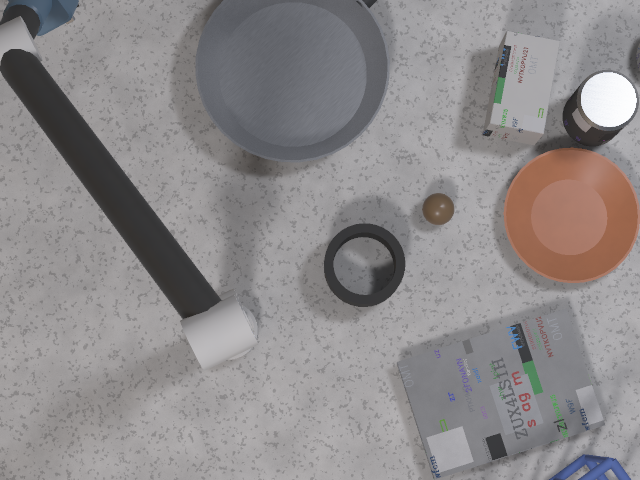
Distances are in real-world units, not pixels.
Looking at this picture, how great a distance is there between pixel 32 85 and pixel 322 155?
407mm

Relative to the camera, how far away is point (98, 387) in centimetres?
182.7

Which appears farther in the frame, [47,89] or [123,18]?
[123,18]

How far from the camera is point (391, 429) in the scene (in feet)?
5.98

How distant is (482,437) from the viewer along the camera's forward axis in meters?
1.80

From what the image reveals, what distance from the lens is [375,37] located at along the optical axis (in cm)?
184.7

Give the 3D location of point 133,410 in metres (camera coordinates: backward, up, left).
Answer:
(-1.824, -0.209, 0.229)

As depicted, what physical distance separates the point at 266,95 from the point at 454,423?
470mm

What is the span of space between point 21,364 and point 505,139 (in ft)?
2.17

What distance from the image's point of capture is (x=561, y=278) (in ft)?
5.98

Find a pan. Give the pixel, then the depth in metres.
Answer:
[292,74], 1.871 metres

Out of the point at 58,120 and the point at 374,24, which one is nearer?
the point at 58,120

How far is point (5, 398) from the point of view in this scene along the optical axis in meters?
1.82

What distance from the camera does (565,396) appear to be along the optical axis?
180.7 cm

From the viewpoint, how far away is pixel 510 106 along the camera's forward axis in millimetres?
1793

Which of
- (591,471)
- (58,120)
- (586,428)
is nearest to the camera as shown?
(58,120)

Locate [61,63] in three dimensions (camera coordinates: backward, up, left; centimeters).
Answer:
(-187.5, 22.3, 32.6)

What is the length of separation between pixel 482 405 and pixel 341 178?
1.084 ft
